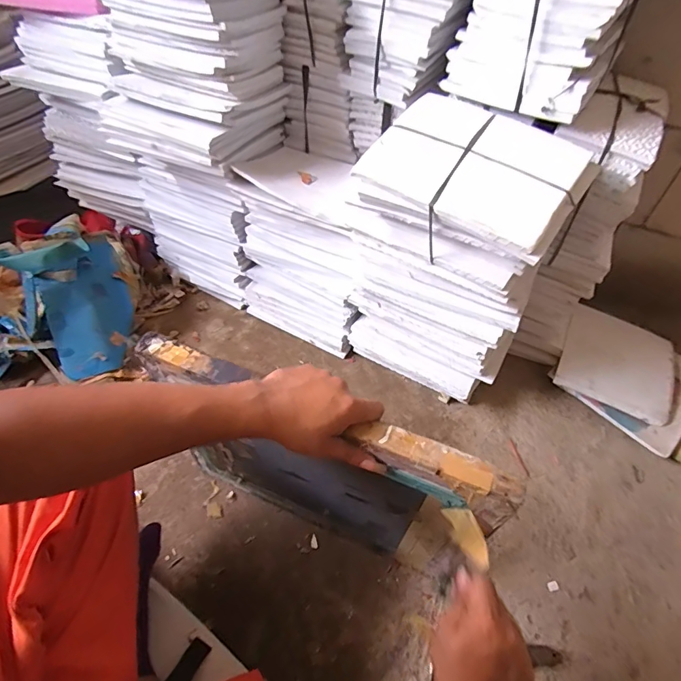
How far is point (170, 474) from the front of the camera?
75.3 cm

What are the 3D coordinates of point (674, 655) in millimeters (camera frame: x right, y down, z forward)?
(474, 447, 606)

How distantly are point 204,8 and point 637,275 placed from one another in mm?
963

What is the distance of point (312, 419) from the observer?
423mm

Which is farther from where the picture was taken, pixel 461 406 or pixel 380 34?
pixel 461 406

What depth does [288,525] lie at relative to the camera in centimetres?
71.2

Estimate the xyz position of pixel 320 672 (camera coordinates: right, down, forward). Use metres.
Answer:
(-0.028, 0.460, 0.591)

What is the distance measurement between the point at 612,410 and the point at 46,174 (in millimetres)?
1506

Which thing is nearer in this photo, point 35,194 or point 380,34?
point 380,34

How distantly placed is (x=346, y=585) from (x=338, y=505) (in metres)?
0.16

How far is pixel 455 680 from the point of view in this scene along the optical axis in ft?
1.27

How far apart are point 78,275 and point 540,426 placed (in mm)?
963

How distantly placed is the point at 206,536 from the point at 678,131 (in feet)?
3.54

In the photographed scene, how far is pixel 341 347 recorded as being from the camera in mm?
932

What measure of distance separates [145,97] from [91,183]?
1.155 feet

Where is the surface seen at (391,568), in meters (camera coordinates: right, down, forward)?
(0.081, 0.366, 0.682)

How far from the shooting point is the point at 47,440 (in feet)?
1.09

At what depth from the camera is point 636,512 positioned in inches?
28.95

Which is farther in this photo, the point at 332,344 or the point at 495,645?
the point at 332,344

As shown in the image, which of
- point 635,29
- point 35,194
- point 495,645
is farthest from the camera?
point 35,194

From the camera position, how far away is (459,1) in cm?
60.2

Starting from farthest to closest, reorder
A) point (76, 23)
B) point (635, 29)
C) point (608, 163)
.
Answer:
point (76, 23)
point (635, 29)
point (608, 163)

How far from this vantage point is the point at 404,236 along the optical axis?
0.66 m
